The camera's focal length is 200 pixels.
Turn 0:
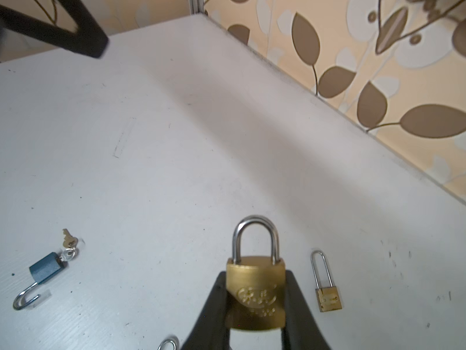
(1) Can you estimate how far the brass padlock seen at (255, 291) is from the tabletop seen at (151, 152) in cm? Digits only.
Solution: 34.4
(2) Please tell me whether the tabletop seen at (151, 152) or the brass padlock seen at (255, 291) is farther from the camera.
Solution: tabletop
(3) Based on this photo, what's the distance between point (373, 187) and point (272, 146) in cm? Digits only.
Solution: 21.5
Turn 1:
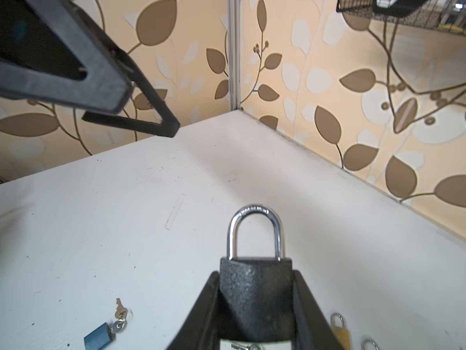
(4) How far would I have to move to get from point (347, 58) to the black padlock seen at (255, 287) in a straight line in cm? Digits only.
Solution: 54.4
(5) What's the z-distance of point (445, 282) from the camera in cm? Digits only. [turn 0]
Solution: 27.8
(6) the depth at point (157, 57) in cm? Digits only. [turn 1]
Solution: 62.5
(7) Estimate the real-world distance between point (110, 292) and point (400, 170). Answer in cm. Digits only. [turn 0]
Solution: 54.6
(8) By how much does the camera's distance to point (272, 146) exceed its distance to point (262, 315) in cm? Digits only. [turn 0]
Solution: 33.1
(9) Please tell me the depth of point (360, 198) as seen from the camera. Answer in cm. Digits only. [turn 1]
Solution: 44.0
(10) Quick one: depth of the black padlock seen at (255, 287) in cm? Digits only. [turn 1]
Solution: 7.6
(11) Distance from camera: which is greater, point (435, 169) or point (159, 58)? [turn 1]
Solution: point (159, 58)
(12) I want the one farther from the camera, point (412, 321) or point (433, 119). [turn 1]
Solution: point (433, 119)
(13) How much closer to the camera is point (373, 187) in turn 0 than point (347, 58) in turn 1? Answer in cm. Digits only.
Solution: 7.9
